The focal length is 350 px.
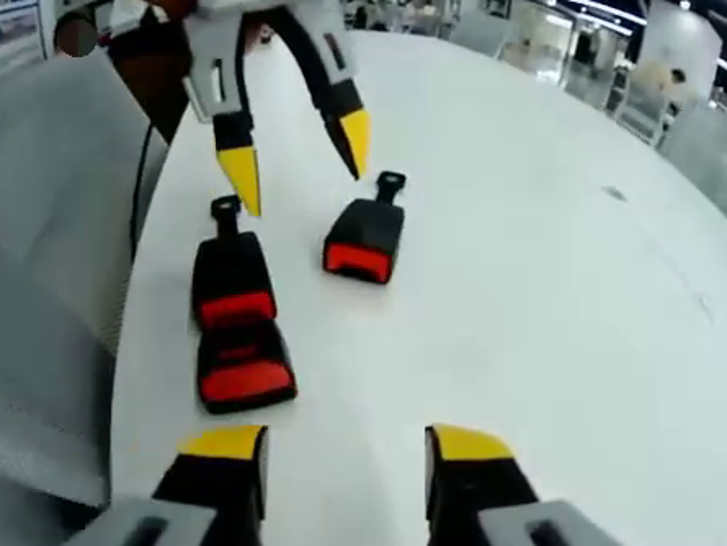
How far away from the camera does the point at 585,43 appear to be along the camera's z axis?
3.54m

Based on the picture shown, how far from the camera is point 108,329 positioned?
0.703ft

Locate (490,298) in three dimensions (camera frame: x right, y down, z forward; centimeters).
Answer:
(9.6, 1.9, 24.6)

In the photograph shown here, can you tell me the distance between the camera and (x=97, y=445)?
0.14 m

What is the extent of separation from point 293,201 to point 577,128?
701 mm

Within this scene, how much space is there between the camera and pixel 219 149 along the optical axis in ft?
0.59

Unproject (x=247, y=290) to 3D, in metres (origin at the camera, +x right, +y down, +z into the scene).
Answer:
(-0.067, 0.010, 0.192)

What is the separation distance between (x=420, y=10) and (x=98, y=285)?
5722 millimetres

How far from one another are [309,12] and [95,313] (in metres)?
0.26

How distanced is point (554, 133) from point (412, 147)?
0.37 metres

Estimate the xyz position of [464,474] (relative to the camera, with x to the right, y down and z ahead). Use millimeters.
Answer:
(27, 52, 76)

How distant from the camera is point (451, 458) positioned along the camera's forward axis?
0.08 metres

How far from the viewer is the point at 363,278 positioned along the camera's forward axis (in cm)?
24.5

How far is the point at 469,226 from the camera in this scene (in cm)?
30.6

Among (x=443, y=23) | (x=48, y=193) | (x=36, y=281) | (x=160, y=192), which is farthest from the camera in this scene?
(x=443, y=23)

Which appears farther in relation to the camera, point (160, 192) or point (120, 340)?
point (160, 192)

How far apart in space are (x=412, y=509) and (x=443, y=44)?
172.9cm

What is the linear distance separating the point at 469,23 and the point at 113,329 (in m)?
1.87

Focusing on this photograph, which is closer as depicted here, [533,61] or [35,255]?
[35,255]

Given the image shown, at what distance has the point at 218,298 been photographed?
0.19 m

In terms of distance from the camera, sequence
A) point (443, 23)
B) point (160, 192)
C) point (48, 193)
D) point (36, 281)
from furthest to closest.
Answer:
point (443, 23) → point (160, 192) → point (48, 193) → point (36, 281)

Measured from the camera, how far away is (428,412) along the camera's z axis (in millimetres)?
181

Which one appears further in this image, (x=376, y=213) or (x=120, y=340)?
(x=376, y=213)
